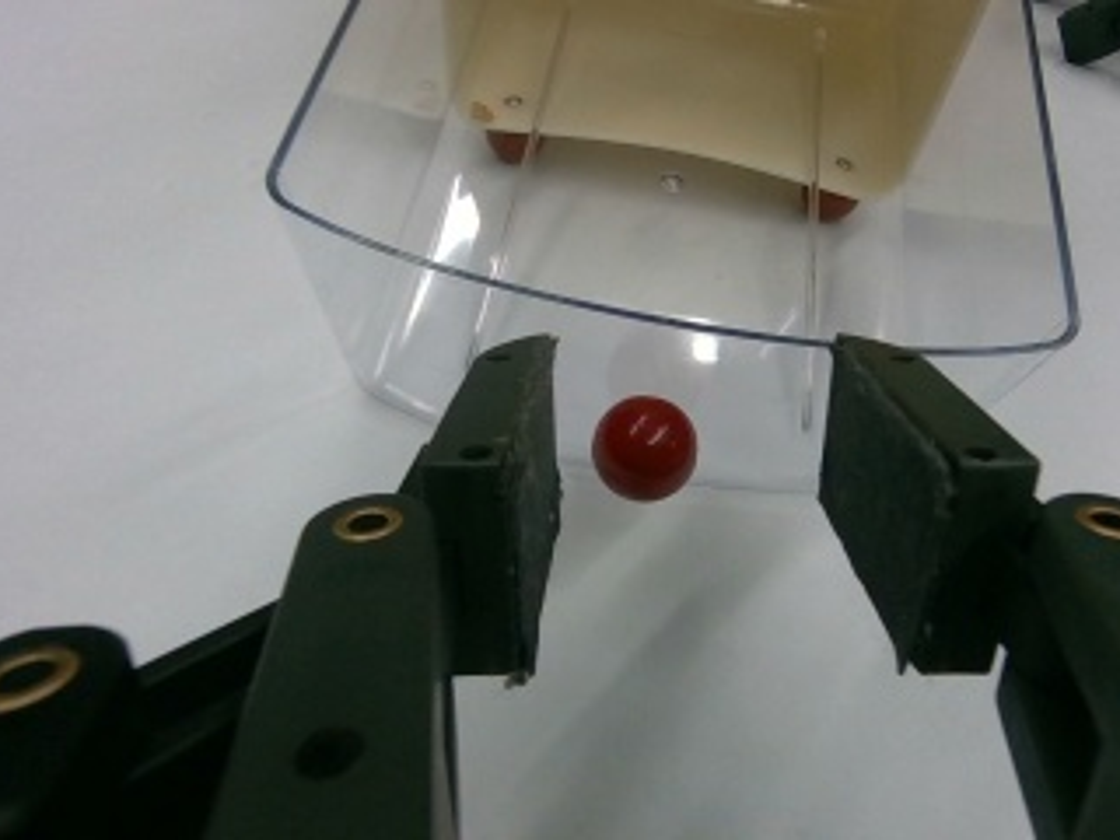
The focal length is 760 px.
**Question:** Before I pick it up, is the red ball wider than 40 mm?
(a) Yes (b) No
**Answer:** (b)

